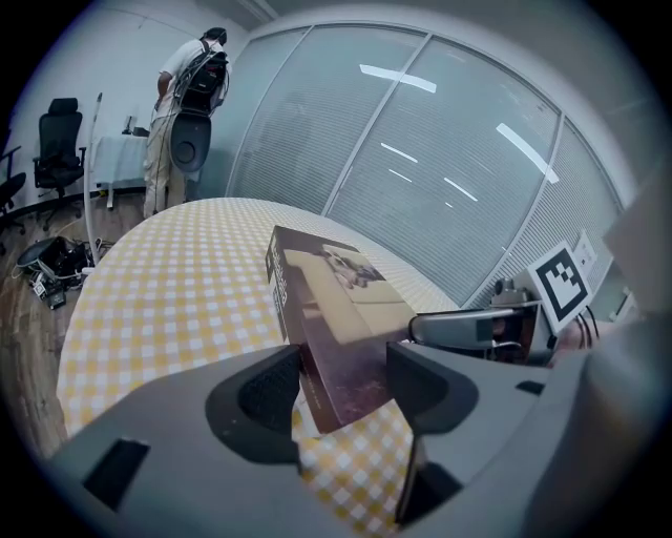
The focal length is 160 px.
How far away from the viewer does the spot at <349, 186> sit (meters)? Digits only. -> 0.926
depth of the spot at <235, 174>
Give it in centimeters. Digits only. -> 121.9
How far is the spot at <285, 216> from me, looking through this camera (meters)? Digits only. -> 0.485
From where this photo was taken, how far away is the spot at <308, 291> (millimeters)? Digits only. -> 118
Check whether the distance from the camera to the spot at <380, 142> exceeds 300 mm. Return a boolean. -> True
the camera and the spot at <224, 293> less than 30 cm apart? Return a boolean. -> True
